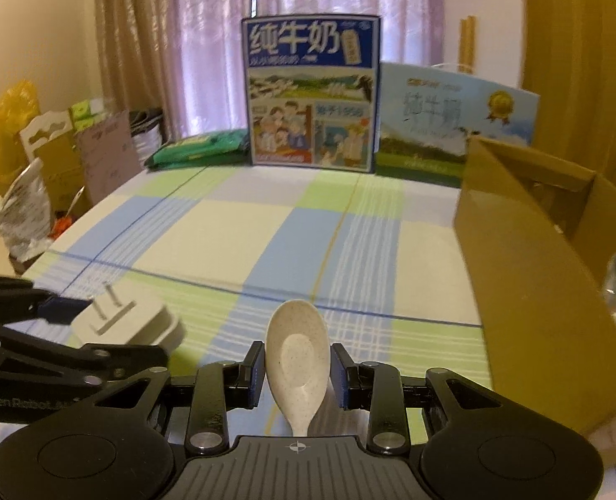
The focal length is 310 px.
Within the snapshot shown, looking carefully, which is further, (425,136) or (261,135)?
(261,135)

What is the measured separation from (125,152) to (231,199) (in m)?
1.053

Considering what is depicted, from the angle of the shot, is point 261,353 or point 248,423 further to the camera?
point 248,423

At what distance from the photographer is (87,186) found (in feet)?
3.052

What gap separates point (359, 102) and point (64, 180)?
1091 millimetres

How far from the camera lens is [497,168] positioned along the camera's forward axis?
24.0 cm

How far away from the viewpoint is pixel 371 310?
276 millimetres

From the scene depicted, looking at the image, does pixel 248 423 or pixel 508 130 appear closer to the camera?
pixel 248 423

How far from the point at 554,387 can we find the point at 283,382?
0.148 metres

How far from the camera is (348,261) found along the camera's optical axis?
0.335 meters

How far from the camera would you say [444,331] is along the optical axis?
0.253 metres

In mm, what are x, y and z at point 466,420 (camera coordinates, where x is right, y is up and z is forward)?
(37, -38, 58)

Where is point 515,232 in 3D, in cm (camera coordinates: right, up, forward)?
(15.8, 1.6, 20.1)

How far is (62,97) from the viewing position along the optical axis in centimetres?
124.7

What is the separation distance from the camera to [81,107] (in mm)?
1024

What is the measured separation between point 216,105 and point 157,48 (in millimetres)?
478

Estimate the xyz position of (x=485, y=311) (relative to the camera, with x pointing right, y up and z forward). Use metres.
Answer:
(0.163, -0.053, 0.250)

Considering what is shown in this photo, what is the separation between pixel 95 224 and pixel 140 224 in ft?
0.305

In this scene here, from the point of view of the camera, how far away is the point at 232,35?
119.6cm

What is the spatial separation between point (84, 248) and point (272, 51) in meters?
0.420

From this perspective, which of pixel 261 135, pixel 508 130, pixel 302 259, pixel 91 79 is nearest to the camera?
pixel 302 259

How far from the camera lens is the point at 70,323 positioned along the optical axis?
0.522 ft

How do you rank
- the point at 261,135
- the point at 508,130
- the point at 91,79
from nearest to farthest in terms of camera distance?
the point at 508,130, the point at 261,135, the point at 91,79
